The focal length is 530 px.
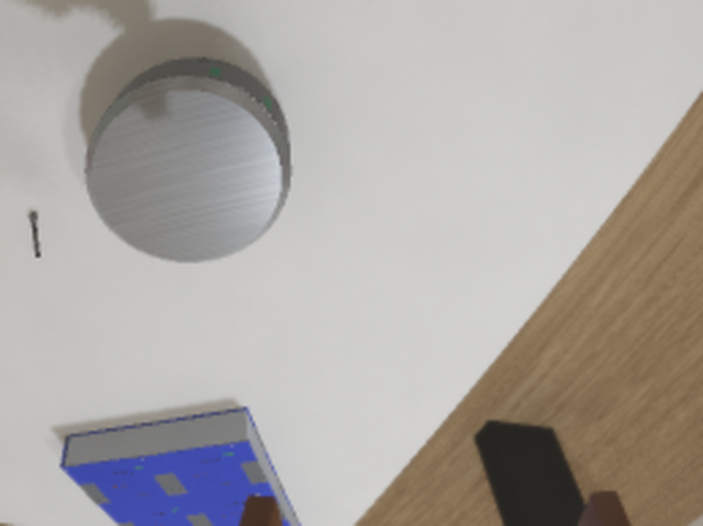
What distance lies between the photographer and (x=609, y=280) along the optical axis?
5.207 ft

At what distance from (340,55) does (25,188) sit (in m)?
0.159

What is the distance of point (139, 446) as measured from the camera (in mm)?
328

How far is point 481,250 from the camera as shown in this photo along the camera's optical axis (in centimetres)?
29.0

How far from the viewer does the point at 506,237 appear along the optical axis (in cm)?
28.6

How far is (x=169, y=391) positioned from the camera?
1.066 feet

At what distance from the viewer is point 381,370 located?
1.115 ft

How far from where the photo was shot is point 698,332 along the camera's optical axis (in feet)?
6.032

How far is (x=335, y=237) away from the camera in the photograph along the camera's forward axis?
0.893ft

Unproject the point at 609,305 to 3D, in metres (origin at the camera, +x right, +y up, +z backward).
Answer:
(0.871, -0.125, -1.659)

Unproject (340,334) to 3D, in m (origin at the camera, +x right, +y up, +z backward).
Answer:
(-0.007, -0.043, -0.315)
